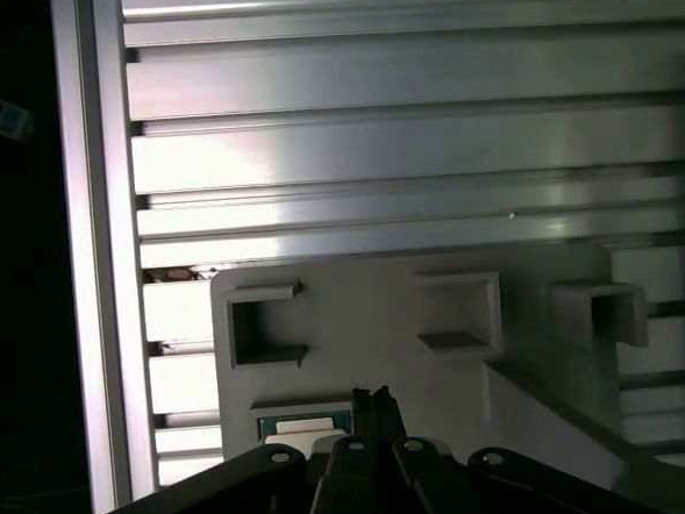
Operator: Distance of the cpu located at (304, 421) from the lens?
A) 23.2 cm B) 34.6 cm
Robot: A
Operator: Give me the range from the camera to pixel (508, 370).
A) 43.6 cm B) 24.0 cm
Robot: B
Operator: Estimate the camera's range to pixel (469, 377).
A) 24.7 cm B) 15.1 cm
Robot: A
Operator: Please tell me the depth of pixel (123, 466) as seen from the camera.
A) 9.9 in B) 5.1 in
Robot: A
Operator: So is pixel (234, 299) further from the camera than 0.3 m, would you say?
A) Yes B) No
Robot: B
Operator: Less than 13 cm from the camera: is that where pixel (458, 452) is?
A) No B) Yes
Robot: A
